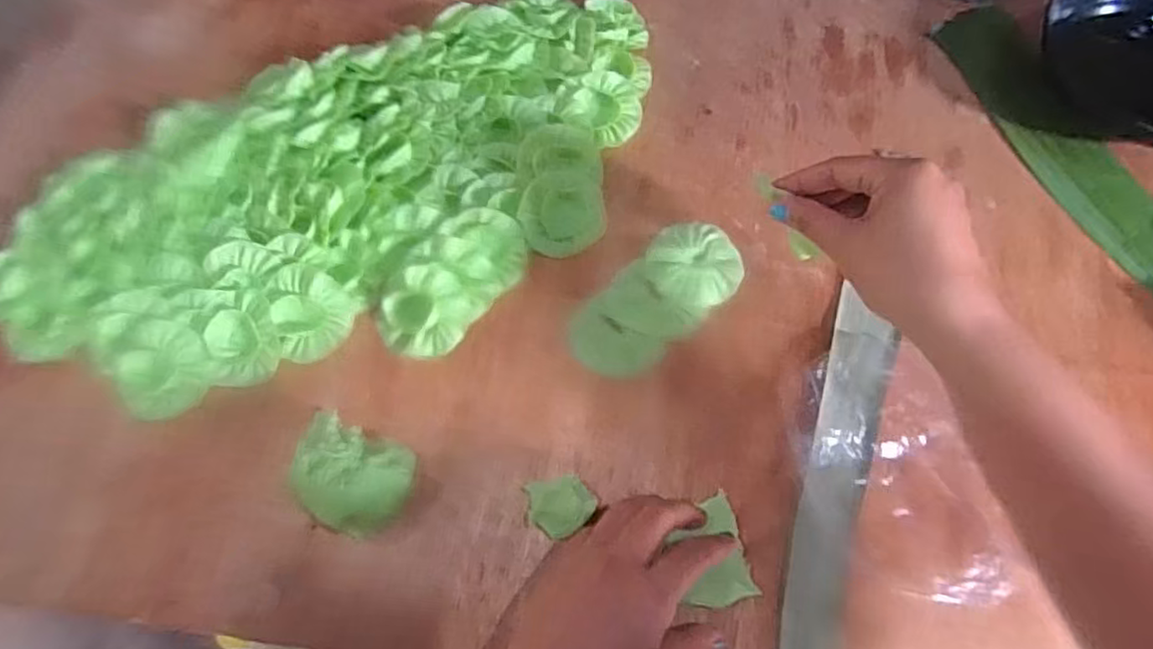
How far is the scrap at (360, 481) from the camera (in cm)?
42.9
